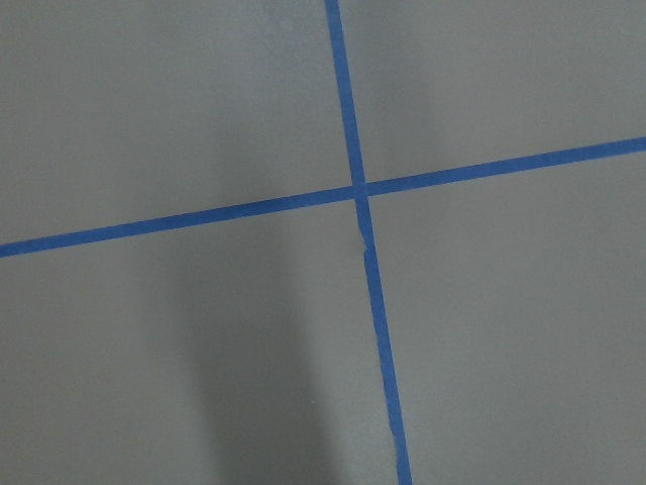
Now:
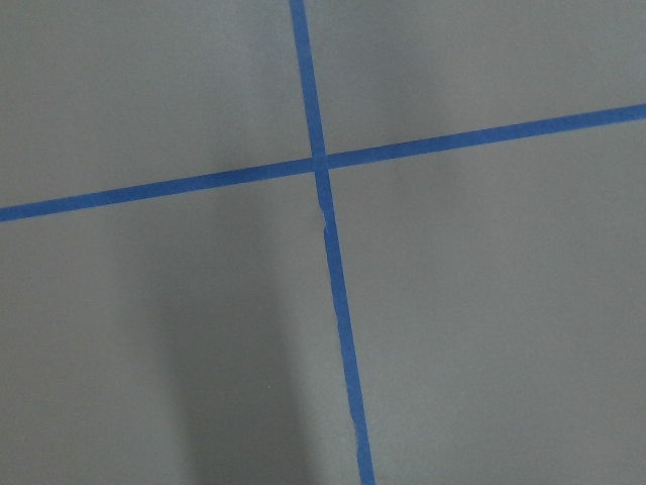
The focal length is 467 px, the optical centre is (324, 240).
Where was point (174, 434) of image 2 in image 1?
[222, 448]
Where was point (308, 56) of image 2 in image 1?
[348, 91]
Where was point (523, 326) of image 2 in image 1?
[554, 345]
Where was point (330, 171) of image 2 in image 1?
[370, 198]
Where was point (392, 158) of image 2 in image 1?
[427, 185]
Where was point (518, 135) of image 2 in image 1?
[547, 164]
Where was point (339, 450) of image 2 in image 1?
[380, 463]
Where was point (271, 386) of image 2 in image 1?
[314, 401]
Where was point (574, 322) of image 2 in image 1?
[603, 341]
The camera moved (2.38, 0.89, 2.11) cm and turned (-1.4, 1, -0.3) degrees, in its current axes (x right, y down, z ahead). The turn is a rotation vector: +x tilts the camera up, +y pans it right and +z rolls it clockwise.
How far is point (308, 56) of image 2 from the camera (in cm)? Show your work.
Same point in image 1: (348, 91)
Lens distortion: small
Without the rotation = (348, 91) rotated by (1.4, -1, 0.3) degrees = (341, 79)
Parallax in x = 341 - 308 = 33 px
Pixels from centre = 341 - 324 = 17 px
Depth = (focal length · move right - pixels from centre · move ahead) / parallax = (467 · 2.38 - 17 · 2.11) / 33 = (1111.46 - 35.87) / 33 = 1075.59 / 33 = 32.6 cm
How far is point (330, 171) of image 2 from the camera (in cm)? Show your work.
Same point in image 1: (370, 198)
Lens distortion: small
Without the rotation = (370, 198) rotated by (1.4, -1, 0.3) degrees = (362, 187)
Parallax in x = 362 - 330 = 32 px
Pixels from centre = 362 - 324 = 38 px
Depth = (focal length · move right - pixels from centre · move ahead) / parallax = (467 · 2.38 - 38 · 2.11) / 32 = (1111.46 - 80.18) / 32 = 1031.28 / 32 = 32.2 cm
